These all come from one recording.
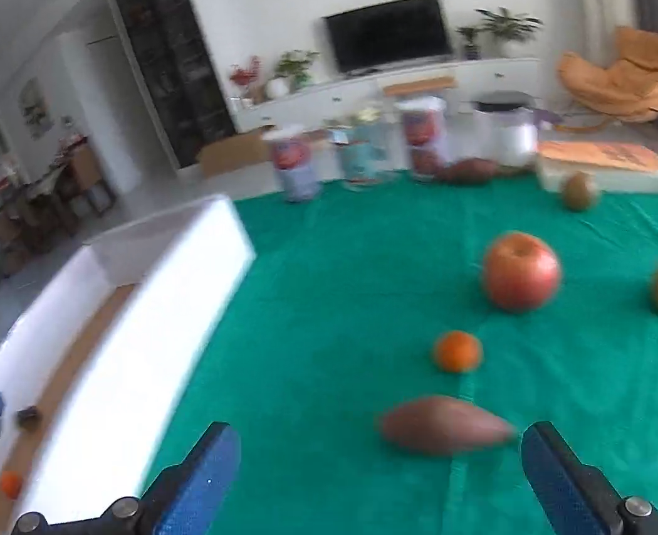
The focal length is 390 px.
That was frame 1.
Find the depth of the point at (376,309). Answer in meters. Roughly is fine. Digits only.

0.36

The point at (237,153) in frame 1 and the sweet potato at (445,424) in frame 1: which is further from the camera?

point at (237,153) in frame 1

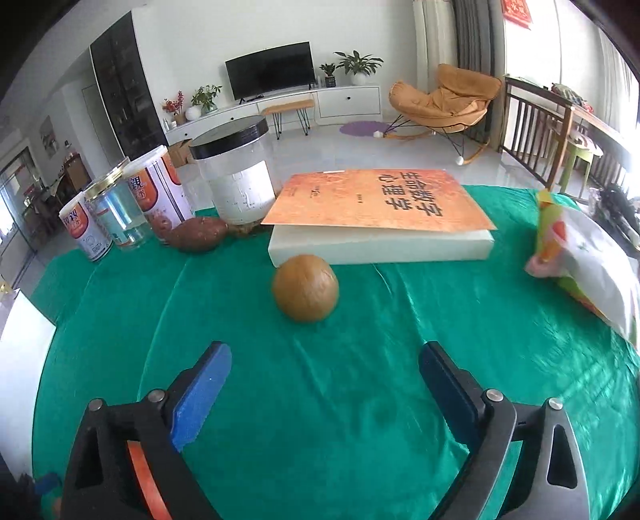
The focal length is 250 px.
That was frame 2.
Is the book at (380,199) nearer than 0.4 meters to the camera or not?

yes

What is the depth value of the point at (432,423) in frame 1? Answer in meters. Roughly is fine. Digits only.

0.22

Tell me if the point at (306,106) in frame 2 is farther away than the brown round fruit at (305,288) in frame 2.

yes

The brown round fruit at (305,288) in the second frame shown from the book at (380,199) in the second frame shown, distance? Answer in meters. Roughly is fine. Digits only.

0.12

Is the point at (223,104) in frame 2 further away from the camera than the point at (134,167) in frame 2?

yes

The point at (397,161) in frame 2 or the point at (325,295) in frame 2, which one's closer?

point at (325,295) in frame 2

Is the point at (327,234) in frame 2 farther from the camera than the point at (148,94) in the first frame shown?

no

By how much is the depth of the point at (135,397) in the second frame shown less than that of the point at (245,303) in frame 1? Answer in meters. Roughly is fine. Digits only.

0.28

